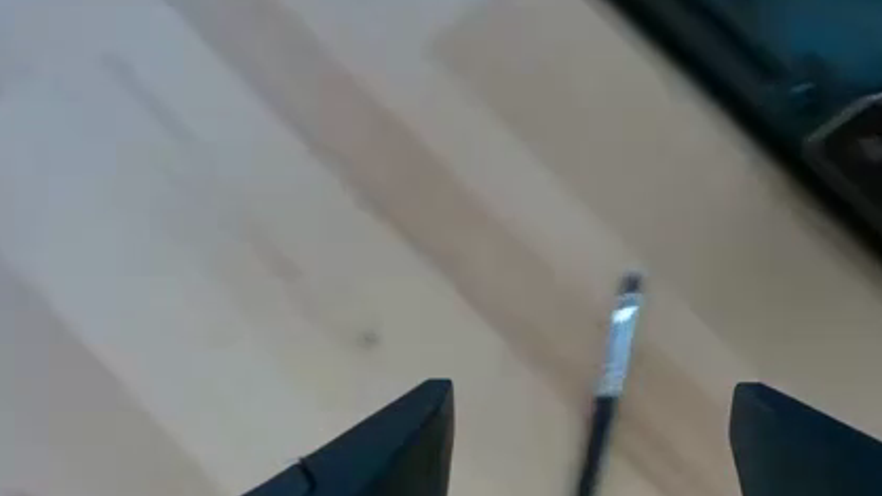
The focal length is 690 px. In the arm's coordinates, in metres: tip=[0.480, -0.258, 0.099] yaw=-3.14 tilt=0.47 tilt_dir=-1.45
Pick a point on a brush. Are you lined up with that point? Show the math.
Brush: pixel (589, 459)
Spot straight below the gripper: (581, 393)
Error right in the image ≈ 0.002 m
Error up in the image ≈ -0.019 m
Image right, in the arm's axes = (cos(yaw), sin(yaw)) = (cos(-3.14), sin(-3.14)) = (-1.000, -0.002)
Image up, in the arm's axes = (-sin(yaw), cos(yaw)) = (0.002, -1.000)
Move = error right × image right + error up × image up = 0.002 × (-1.000, -0.002) + (-0.019) × (0.002, -1.000) = (-0.002, 0.019) m
New position = tip + move = (0.480, -0.258) + (-0.002, 0.019) = (0.478, -0.239) m
Length of the move = √((-0.002)² + 0.019²) = 0.019 m
Lined up (within 0.02 m)? 0.019 < 0.02, so yes
